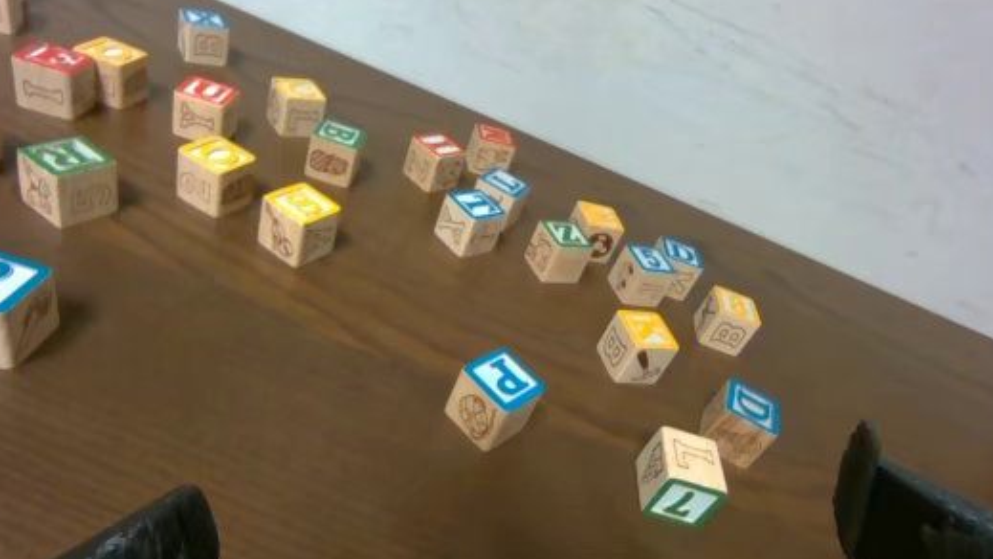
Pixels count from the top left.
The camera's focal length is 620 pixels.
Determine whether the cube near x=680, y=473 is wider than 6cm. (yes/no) no
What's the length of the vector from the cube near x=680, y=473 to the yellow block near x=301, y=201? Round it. Somewhere around 23cm.
